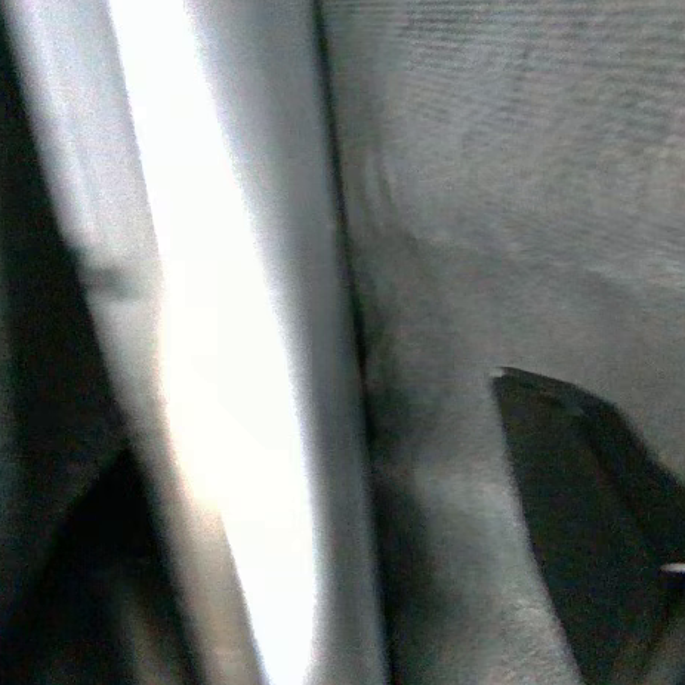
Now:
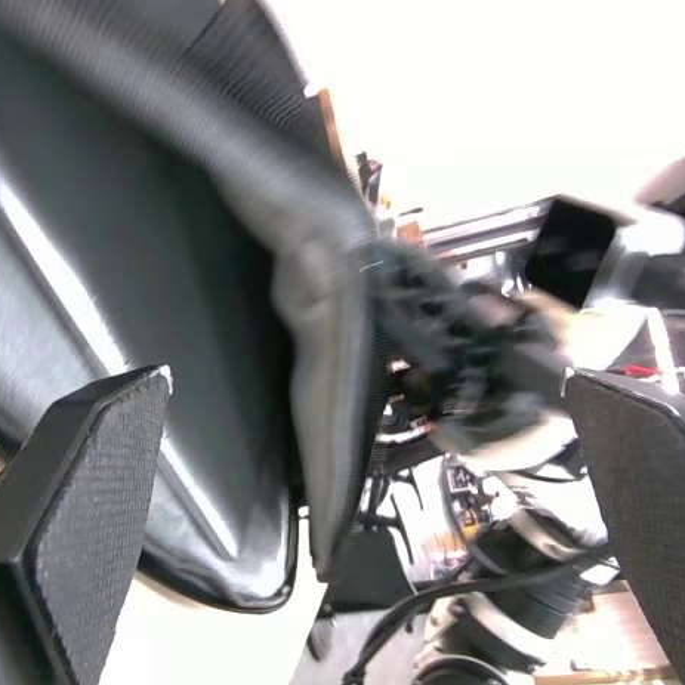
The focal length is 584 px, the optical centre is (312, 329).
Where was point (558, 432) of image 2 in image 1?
out of view
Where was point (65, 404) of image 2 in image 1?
on the gripper
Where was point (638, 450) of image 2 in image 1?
on the gripper
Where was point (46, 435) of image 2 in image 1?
on the gripper
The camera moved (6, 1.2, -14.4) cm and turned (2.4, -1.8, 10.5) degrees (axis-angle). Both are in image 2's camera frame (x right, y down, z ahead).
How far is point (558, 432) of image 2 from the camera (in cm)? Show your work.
Match in image 1: out of view, so can't triangulate
Depth ≈ 23.7 cm
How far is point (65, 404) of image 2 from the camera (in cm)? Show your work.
Match in image 1: it moves with the camera, so can't triangulate
Depth ≈ 7.9 cm
